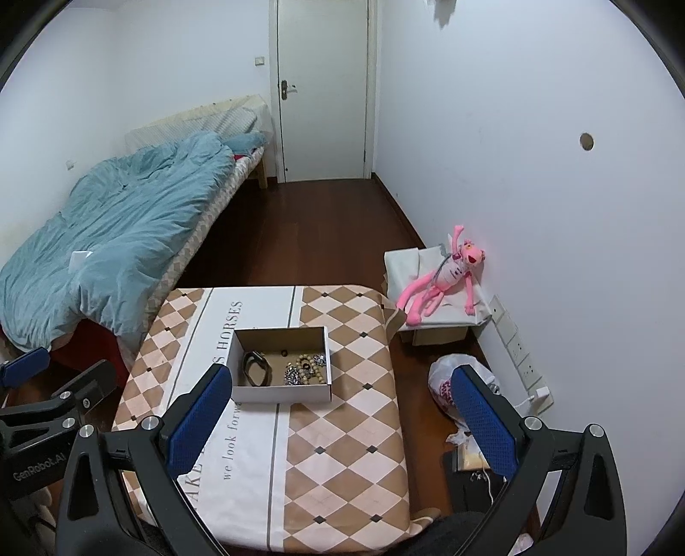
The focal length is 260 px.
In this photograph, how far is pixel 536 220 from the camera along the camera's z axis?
591 mm

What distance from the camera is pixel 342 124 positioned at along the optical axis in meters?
2.112

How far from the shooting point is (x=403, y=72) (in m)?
1.283

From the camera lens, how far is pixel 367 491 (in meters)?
0.318

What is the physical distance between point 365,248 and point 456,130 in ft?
2.929

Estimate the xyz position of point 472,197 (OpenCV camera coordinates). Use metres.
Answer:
(0.528, -0.376, 0.915)

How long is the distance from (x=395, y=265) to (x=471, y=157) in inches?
22.61

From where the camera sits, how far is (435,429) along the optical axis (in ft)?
2.580

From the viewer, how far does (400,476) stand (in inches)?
13.20

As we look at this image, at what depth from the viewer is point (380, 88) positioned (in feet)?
5.956

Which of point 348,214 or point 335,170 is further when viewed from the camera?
point 335,170

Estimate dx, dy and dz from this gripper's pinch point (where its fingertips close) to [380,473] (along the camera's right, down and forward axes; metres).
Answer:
(0.062, 0.251, 0.211)

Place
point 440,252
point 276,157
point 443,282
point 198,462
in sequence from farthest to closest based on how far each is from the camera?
point 276,157 > point 440,252 > point 443,282 > point 198,462

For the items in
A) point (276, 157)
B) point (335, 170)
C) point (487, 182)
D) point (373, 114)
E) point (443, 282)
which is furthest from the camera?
point (335, 170)

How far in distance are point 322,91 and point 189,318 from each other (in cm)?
227.3

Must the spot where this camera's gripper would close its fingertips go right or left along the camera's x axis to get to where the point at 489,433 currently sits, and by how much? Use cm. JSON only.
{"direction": "right", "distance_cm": 5.1}

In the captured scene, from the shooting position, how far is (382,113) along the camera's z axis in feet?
6.246

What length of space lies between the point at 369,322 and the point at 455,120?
3.254 feet

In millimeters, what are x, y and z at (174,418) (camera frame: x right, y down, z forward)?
(-56, 43, 68)

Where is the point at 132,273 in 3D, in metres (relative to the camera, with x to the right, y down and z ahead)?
(-0.545, -0.047, 0.533)

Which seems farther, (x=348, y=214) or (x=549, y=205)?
(x=348, y=214)

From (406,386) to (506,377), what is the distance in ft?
1.234

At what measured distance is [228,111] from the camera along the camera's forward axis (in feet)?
5.810

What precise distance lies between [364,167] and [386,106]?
0.754m

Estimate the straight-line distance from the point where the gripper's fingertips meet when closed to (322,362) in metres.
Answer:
0.378

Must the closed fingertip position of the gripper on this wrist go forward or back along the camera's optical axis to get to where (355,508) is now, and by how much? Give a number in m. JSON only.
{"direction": "forward", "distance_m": 0.168}

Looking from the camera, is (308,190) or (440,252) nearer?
(440,252)
